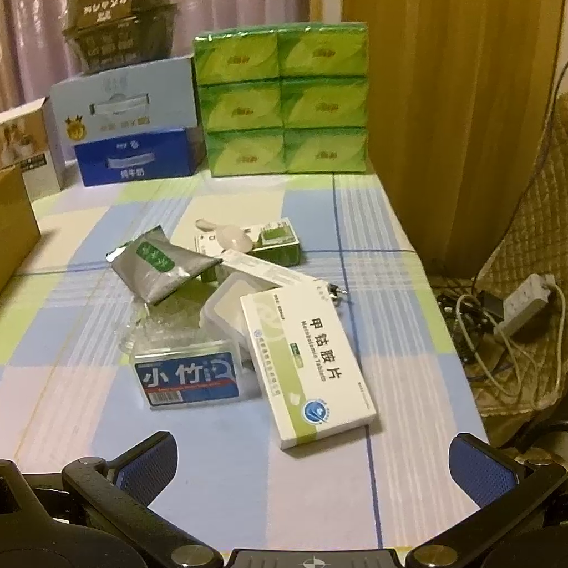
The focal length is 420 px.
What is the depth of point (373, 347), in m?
0.38
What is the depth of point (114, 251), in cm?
48.0
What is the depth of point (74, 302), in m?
0.43
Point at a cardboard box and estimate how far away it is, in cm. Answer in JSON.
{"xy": [16, 136], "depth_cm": 54.5}
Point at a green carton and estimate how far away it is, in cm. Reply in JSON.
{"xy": [309, 101], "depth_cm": 56.4}
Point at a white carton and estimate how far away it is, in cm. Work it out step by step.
Pixel: (313, 384)
Edges: (258, 375), (349, 345)
Span in pixels = sqrt((349 - 258)^2 + (375 - 345)^2) = 96 px
Actual span ≈ 7.2 cm
Distance = focal length * actual span / span in pixels = 420 * 7.2 / 96 = 31.5 cm
